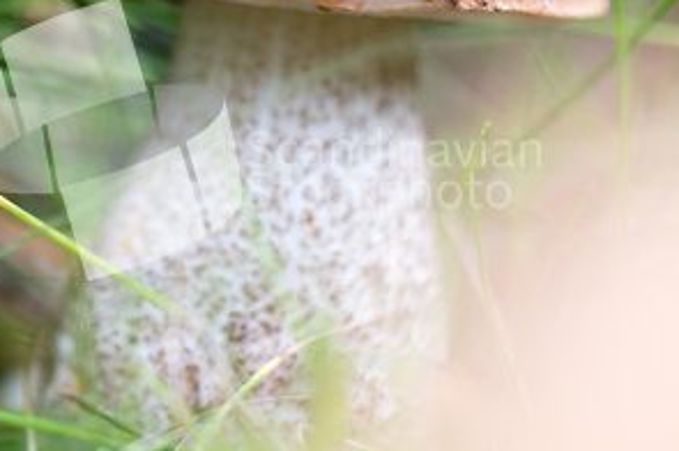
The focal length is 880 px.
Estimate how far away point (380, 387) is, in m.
0.154
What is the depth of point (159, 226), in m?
0.157
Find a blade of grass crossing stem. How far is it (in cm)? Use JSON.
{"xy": [54, 233], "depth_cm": 12.7}
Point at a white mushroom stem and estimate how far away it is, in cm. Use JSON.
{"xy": [304, 217], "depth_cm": 15.4}
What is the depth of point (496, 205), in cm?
21.2
